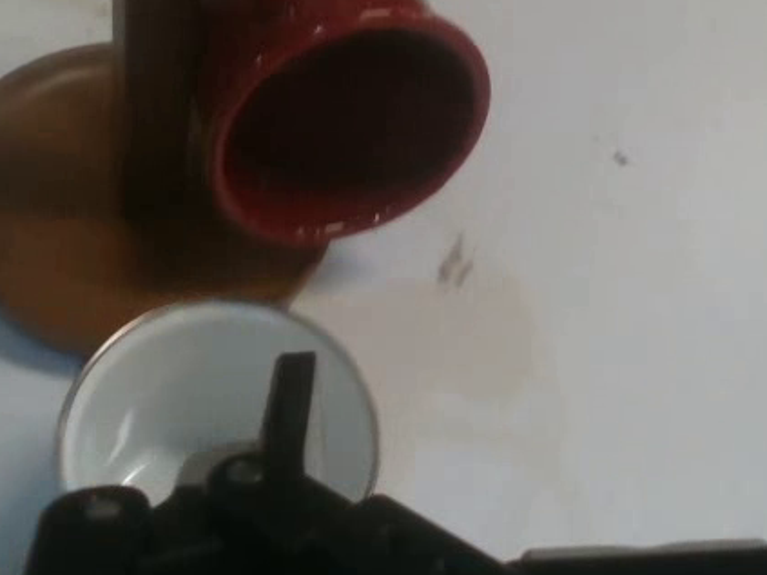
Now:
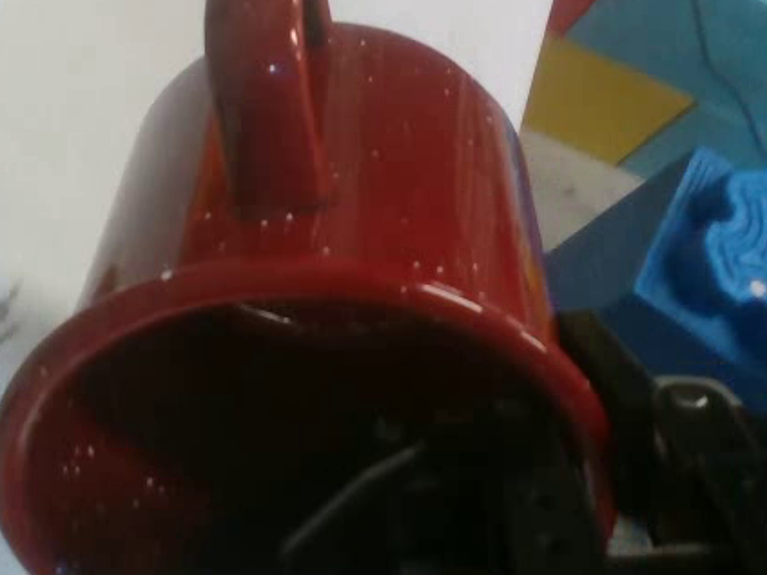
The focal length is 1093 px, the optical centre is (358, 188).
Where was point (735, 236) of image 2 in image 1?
out of view
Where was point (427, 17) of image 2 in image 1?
[692, 10]
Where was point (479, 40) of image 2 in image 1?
[740, 21]
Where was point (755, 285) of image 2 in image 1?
out of view
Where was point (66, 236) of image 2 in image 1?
[482, 198]
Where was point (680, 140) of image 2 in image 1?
out of view
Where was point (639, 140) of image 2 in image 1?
out of view
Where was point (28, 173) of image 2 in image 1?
hidden
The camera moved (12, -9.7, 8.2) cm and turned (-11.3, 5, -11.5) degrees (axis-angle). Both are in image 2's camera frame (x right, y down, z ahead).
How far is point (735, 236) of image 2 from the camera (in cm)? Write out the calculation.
Match in image 1: out of view, so can't triangulate
Estimated depth ≈ 77.5 cm
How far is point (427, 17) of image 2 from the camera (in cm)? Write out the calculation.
Match in image 1: (692, 10)
Lens distortion: small
With the camera's turn undone = (692, 10) rotated by (11.3, -5, 11.5) degrees = (654, -149)
Shift in x = 654 - 427 = 227 px
Pixels from centre = 654 - 358 = 296 px
Depth = (focal length · move right - pixels from centre · move ahead) / shift = (1093 · 12 - 296 · 8.2) / 227 = (13116 - 2427.2) / 227 = 10688.8 / 227 = 47.1 cm
